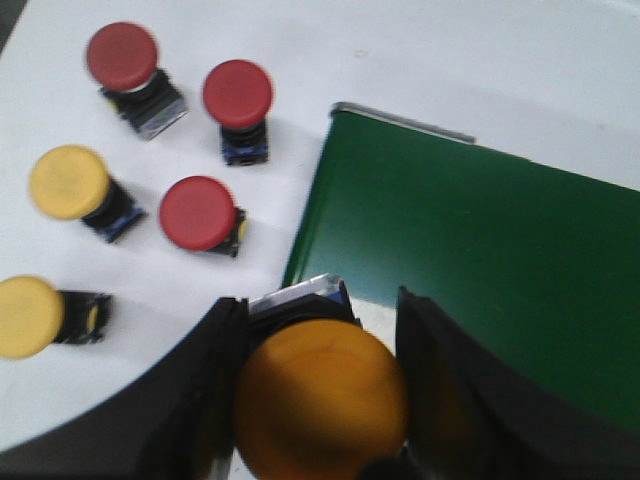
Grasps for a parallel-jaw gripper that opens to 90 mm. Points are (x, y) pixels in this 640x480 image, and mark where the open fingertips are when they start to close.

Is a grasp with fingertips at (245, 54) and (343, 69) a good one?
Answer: No

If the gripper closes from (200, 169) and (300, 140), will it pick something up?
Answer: No

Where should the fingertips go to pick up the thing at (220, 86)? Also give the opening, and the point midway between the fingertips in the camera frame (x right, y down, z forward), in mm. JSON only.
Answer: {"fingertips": [[191, 124], [292, 105]], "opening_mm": 61, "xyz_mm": [-46, -61, 292]}

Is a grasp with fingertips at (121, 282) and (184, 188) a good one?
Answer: No

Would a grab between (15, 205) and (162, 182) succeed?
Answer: Yes

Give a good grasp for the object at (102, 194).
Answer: [[55, 242], [124, 151]]

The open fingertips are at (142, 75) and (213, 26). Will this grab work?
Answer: No

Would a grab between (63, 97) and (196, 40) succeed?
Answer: Yes

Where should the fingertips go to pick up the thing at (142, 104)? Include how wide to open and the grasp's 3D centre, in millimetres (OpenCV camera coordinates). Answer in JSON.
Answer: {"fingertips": [[89, 106], [183, 55]], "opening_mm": 62, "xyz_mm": [-108, -81, 291]}

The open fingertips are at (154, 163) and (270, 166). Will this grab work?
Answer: No

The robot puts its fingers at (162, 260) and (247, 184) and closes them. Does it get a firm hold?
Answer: Yes

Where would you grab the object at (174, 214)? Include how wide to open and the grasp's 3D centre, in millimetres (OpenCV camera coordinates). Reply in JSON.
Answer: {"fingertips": [[162, 258], [248, 188]], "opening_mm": 61, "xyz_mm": [-64, 3, 277]}

